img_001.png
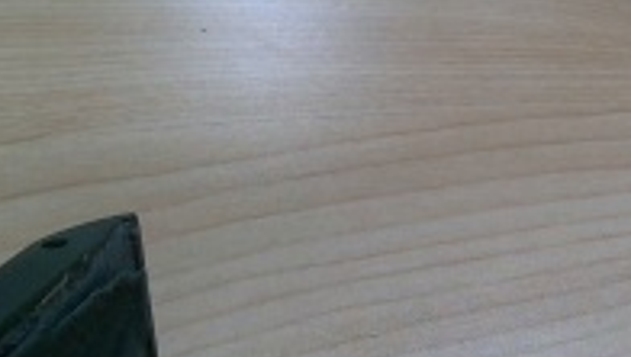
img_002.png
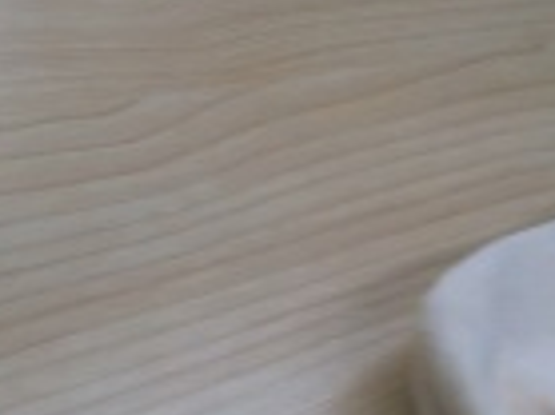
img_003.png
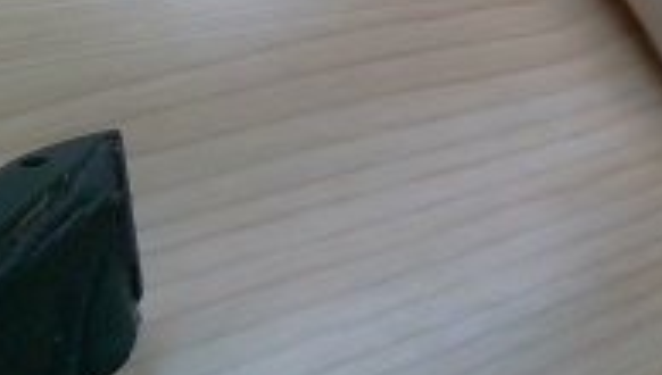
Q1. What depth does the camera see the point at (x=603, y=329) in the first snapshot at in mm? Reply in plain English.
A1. I'd estimate 133 mm.

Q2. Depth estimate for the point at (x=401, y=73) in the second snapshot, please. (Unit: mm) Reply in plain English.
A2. The point at (x=401, y=73) in the second snapshot sits about 263 mm away.

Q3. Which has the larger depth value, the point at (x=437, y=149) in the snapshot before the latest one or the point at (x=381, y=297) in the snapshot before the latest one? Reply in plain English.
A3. The point at (x=437, y=149) in the snapshot before the latest one is deeper.

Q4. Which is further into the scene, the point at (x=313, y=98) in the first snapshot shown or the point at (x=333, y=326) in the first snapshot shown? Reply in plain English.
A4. The farther one is the point at (x=313, y=98) in the first snapshot shown.

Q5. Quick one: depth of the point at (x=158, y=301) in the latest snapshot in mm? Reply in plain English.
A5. Roughly 120 mm from the viewpoint.

